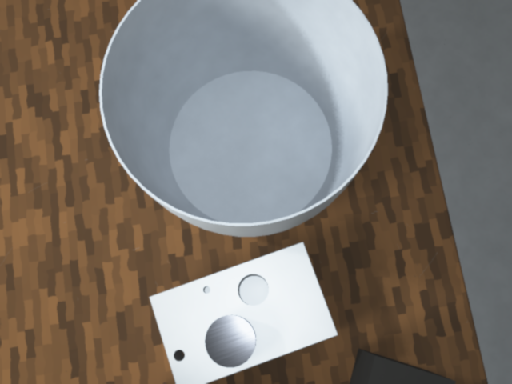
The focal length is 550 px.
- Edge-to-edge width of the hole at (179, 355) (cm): 1.0 cm
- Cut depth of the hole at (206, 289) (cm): 1.1 cm
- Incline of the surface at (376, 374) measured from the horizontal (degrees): 0 deg
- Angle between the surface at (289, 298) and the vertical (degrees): 90 deg
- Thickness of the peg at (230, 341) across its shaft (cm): 4.2 cm
